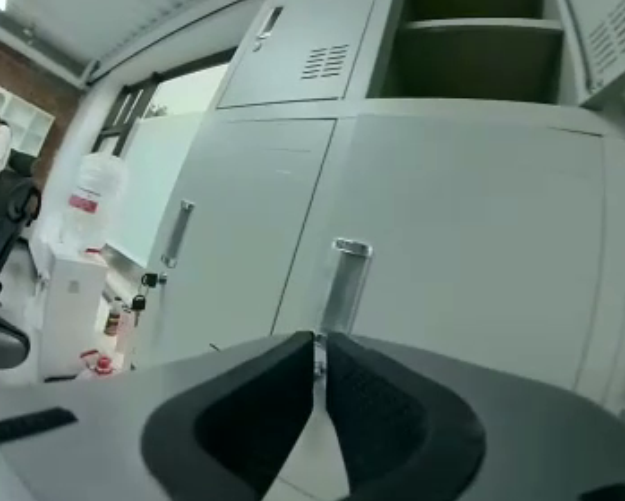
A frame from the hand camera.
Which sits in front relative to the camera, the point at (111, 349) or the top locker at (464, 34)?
Closer: the top locker at (464, 34)
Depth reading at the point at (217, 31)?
The depth is 164.5 cm.
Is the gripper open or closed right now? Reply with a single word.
Closed
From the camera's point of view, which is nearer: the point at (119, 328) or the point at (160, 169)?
The point at (119, 328) is in front.
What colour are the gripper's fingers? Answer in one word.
Black
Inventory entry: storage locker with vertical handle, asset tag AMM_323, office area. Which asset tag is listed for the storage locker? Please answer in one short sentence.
The storage locker's asset tag is AMM_323.
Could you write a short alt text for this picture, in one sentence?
A gripper faces a bank of lockers with handles, with a large water bottle on a dispenser off to the left.
